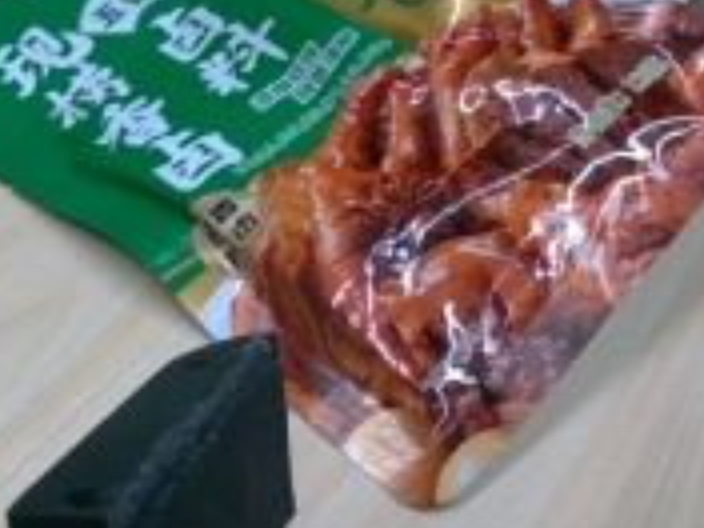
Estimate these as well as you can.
Order the spot at pixel (x=26, y=346) and the spot at pixel (x=2, y=210) by distance to the camera: which is closest?
the spot at pixel (x=26, y=346)

Say whether the food packet at (x=454, y=190) is located less than 10 centimeters from the camera that shot this. Reply YES or NO.
NO

Give the depth of the spot at pixel (x=626, y=398) relative to the camera.
20.4 centimeters

